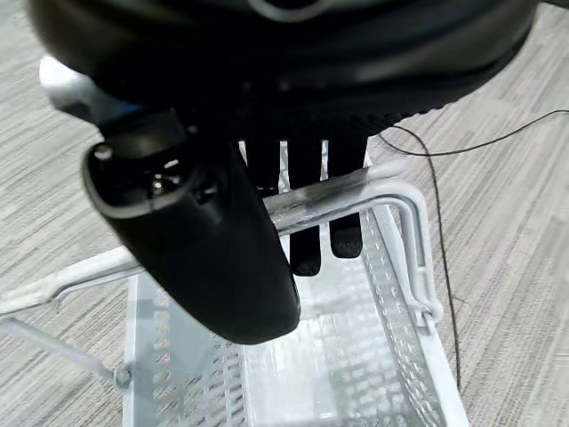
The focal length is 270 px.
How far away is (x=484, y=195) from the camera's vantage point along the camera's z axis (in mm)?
772

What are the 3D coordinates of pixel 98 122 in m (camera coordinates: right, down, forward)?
(-0.042, -0.022, 0.060)

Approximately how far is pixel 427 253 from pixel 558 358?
27.07 inches

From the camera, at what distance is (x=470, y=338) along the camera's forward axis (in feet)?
1.888

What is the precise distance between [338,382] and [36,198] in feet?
3.818

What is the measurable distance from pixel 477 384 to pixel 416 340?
1.588 ft

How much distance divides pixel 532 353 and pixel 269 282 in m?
0.740

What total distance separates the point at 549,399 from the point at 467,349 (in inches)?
6.23

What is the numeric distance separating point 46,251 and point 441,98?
1.099 meters

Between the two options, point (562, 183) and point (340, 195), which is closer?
point (340, 195)

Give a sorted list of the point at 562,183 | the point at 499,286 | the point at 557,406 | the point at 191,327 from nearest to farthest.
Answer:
the point at 191,327, the point at 557,406, the point at 499,286, the point at 562,183

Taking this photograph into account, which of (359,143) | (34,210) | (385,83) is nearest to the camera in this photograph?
(385,83)

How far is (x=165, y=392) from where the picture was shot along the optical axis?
0.247 meters

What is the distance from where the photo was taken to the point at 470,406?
51.1cm

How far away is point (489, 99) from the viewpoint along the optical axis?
3.239ft

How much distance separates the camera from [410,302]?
6.68 inches

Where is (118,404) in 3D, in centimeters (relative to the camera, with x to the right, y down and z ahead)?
(-35.8, 39.5, 57.6)

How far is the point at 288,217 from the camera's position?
0.321 feet

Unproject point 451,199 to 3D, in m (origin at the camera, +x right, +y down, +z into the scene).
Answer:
(0.482, -0.063, 0.777)

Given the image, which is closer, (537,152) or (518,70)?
(537,152)

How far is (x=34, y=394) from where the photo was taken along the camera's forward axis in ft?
1.975

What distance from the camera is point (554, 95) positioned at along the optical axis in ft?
3.158
